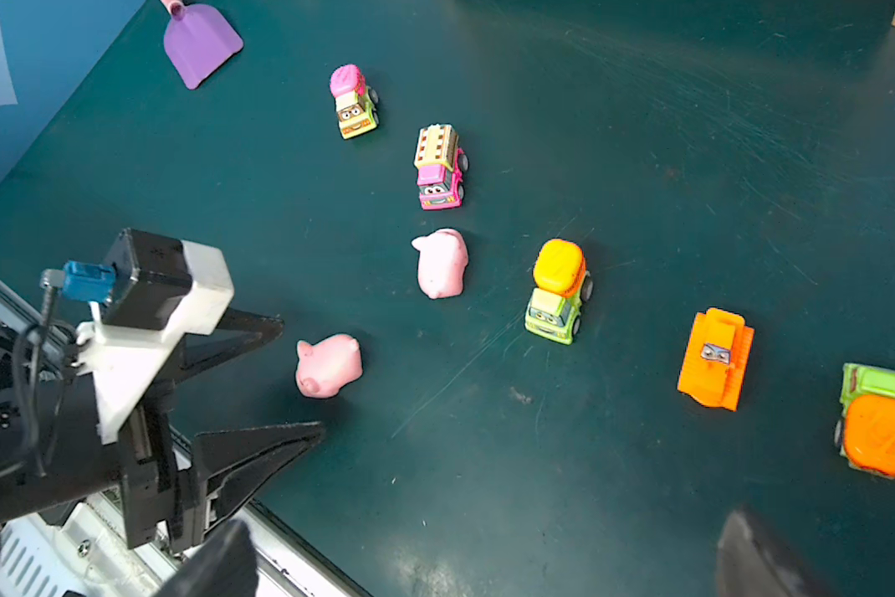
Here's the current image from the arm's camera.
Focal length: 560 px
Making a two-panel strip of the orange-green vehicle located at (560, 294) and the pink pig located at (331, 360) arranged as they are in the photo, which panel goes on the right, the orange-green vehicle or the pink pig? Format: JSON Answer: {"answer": "the orange-green vehicle"}
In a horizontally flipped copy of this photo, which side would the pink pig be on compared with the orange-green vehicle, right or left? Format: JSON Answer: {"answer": "right"}
